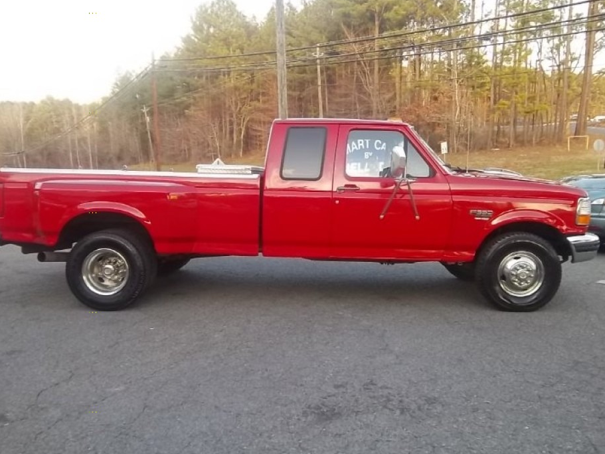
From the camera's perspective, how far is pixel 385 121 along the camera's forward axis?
216 inches

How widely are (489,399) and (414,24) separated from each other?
42759 millimetres

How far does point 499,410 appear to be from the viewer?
3.23 m

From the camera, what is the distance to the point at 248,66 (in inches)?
1395

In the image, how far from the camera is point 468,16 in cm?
4555

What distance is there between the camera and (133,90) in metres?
57.9

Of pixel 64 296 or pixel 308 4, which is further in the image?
pixel 308 4

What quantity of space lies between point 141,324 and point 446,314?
3.11 metres

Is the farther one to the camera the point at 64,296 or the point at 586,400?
the point at 64,296

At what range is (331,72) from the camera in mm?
52450

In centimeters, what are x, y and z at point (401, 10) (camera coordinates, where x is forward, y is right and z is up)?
(3936, 766, 1671)

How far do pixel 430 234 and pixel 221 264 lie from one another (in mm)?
3637

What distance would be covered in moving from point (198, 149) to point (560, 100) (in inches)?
1563

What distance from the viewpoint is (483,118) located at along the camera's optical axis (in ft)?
161

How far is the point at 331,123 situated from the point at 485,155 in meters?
41.9

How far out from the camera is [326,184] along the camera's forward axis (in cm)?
533

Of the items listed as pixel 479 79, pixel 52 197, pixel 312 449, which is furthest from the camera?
pixel 479 79

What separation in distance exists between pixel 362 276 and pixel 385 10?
39430 millimetres

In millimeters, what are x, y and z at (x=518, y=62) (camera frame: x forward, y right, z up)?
(48131, 20465, 15504)

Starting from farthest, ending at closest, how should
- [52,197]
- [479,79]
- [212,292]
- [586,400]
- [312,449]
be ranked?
[479,79]
[212,292]
[52,197]
[586,400]
[312,449]

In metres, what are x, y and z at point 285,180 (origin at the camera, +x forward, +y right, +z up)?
(5.37, -0.18, 0.49)

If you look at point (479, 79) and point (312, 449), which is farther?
point (479, 79)

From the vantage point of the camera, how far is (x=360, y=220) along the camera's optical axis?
5307mm
